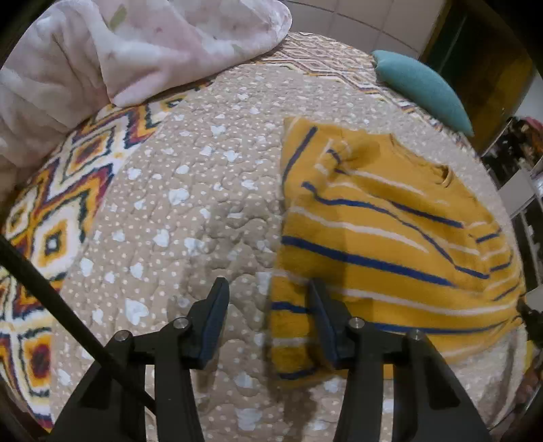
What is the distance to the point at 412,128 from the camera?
0.335 m

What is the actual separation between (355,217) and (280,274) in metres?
0.066

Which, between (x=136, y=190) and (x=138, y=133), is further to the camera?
(x=138, y=133)

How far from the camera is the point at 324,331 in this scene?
7.7 centimetres

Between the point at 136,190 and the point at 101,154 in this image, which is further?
the point at 101,154

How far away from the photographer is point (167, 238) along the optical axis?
0.463ft

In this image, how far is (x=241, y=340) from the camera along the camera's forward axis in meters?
0.118

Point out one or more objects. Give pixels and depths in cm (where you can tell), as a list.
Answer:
- yellow striped sweater (380, 238): 12.6 cm
- teal pillow (424, 85)
- bed (190, 190): 16.4 cm

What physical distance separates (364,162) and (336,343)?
17.2 centimetres

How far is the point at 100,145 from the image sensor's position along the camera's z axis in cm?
18.2

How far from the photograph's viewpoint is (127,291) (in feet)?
0.380

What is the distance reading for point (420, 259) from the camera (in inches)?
4.71

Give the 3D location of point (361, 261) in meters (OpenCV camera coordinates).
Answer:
(0.057, 0.021, 0.119)

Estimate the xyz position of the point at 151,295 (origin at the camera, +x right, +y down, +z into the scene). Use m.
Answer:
(-0.079, 0.046, 0.119)

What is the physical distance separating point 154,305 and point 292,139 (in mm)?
184

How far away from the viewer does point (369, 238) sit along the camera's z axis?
0.413 ft

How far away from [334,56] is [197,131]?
0.737 metres

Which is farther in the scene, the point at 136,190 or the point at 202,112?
the point at 202,112
